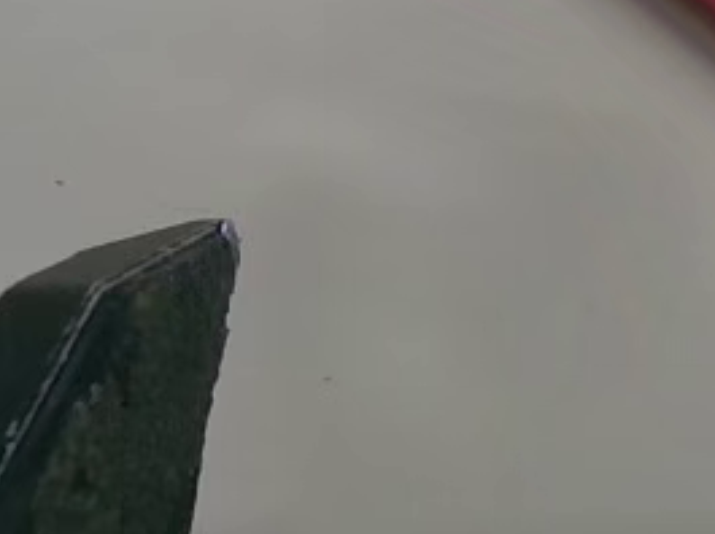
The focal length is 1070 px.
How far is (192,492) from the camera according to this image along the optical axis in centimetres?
9.0

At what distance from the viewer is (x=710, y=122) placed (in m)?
0.158

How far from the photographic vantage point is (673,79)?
0.162 meters

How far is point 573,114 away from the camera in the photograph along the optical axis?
164mm

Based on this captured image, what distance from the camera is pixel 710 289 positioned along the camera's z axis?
14.6 cm

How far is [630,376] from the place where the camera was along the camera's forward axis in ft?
0.464

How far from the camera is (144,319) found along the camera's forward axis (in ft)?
0.263

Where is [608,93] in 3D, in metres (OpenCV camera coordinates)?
(0.040, -0.028, 0.164)

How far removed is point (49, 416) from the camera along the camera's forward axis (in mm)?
66

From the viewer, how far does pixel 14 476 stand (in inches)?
2.46

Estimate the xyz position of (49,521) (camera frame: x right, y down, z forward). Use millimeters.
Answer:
(-18, 15, 66)
